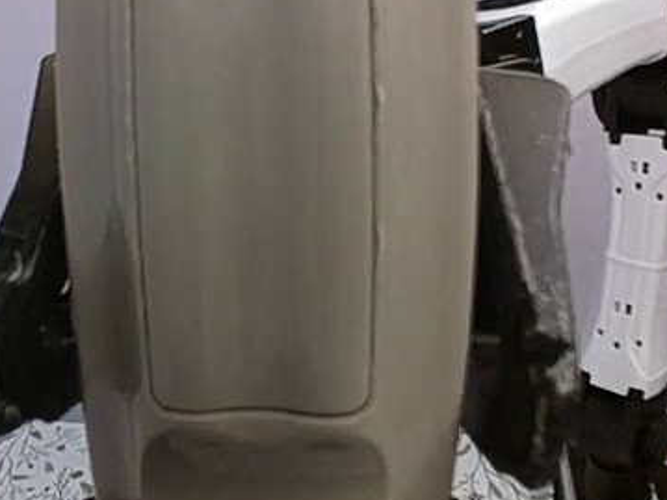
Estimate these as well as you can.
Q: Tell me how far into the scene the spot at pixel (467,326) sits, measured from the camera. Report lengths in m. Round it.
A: 0.07 m
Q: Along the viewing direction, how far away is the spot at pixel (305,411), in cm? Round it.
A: 7 cm
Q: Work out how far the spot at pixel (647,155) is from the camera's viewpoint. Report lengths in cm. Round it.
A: 41 cm
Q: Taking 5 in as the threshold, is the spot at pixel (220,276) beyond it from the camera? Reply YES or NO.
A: NO
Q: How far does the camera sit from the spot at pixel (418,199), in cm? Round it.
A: 6 cm
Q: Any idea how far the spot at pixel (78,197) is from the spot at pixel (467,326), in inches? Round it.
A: 2 in
